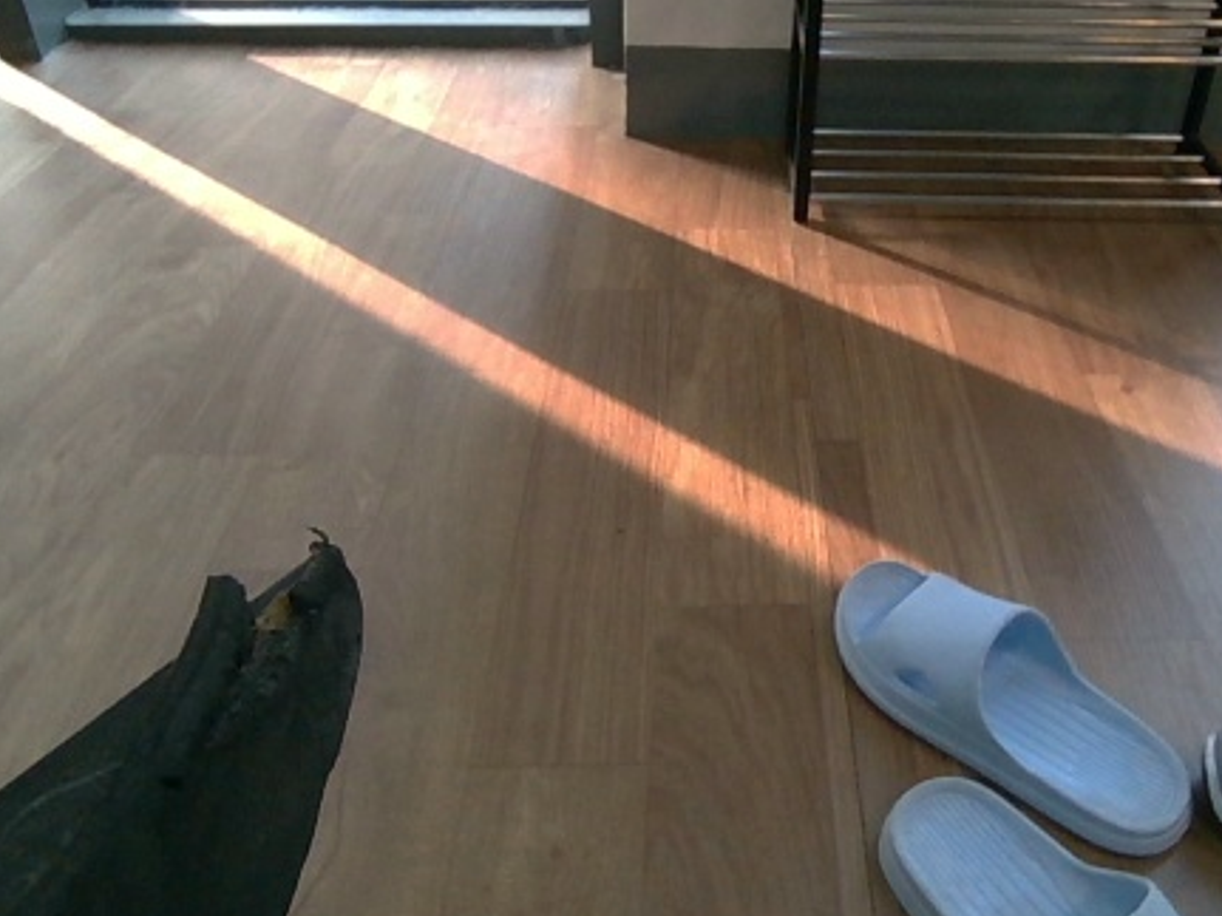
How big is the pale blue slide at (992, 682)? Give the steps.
Physical size ≈ 23.4 cm
Endpoints: (843, 587), (1190, 808)
Apparent size = √((1190 − 843)² + (808 − 587)²) = 411 px
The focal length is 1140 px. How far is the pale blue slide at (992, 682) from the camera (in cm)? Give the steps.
Distance from the camera = focal length × physical size ÷ apparent size = 1140 × 23.4 ÷ 411 = 64.9 cm
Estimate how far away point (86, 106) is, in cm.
151.2
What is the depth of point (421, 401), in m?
0.945
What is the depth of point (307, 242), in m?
1.182
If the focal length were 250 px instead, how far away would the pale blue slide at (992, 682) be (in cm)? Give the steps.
Distance from the camera = focal length × physical size ÷ apparent size = 250 × 23.4 ÷ 411 = 14.2 cm
